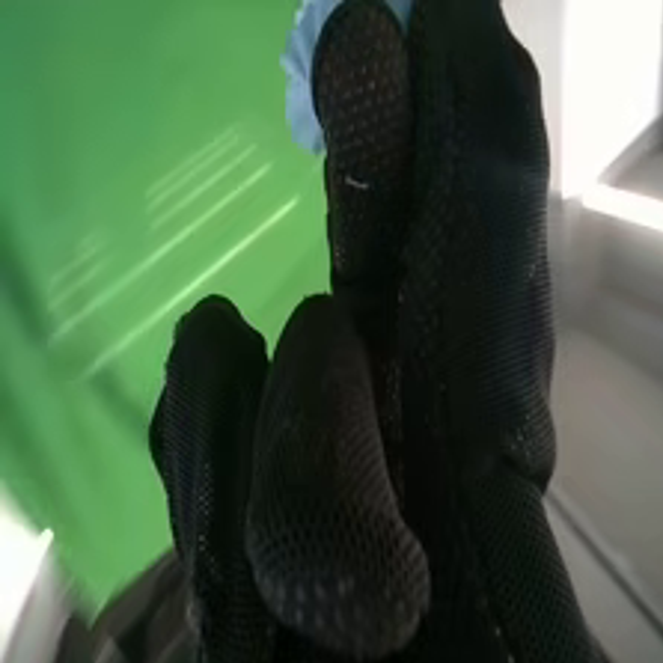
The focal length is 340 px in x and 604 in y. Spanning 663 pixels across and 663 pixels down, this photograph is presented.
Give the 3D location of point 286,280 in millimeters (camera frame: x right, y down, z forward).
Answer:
(-166, -106, 1257)

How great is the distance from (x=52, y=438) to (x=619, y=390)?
12.212 feet

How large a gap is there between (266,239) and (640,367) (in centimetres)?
323.5

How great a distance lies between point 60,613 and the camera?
3094 mm

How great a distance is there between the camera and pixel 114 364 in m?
1.146

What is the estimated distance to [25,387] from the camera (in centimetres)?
105.8

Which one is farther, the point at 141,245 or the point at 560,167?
the point at 560,167

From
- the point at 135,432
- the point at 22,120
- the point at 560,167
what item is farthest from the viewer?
the point at 560,167

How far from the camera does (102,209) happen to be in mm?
1018

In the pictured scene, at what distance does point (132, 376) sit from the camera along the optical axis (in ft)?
3.866

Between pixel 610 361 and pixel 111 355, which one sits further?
pixel 610 361

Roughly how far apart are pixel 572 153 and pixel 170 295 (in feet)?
9.865

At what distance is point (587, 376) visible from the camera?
2915 millimetres

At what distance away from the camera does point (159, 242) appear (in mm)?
1096

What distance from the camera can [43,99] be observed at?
0.905 m

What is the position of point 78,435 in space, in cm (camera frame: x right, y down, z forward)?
(-86.6, 20.1, 115.4)

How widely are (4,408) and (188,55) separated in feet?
2.758
